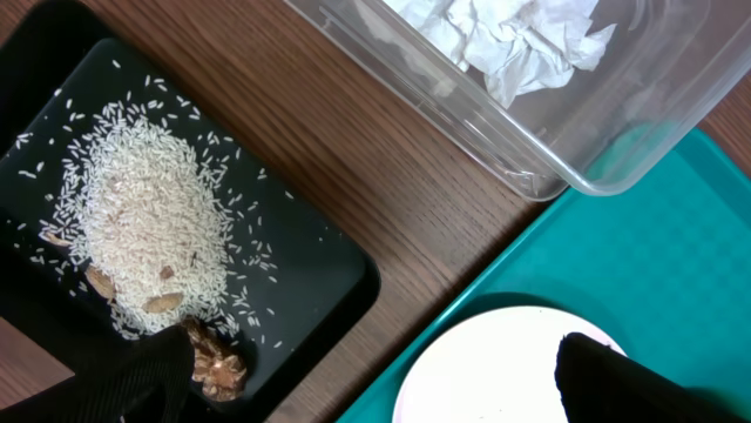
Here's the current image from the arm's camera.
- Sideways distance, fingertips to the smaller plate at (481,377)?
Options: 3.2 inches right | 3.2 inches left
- 3.2 inches right
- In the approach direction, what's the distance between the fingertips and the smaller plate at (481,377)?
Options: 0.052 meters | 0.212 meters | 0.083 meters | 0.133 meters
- 0.133 meters
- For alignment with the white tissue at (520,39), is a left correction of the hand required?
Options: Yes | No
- No
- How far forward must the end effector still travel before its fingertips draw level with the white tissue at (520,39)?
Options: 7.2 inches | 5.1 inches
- 7.2 inches
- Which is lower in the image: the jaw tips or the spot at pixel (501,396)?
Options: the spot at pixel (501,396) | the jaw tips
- the spot at pixel (501,396)
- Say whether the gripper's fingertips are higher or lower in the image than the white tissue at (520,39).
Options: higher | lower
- lower
